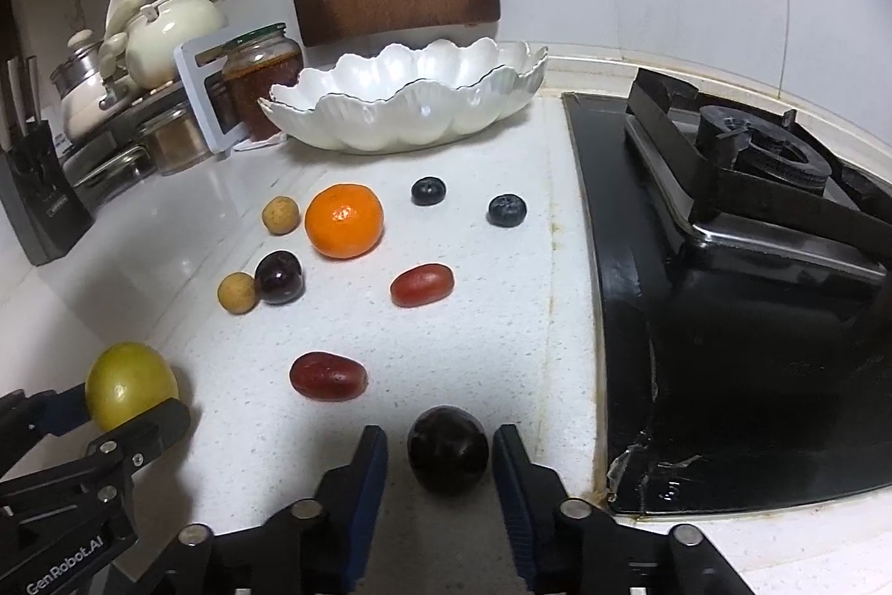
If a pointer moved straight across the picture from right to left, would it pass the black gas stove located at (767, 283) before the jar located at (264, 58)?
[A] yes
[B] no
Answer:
A
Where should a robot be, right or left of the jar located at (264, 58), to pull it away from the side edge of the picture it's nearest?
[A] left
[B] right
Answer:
B
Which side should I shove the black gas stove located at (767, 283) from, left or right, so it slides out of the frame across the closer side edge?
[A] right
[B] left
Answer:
B
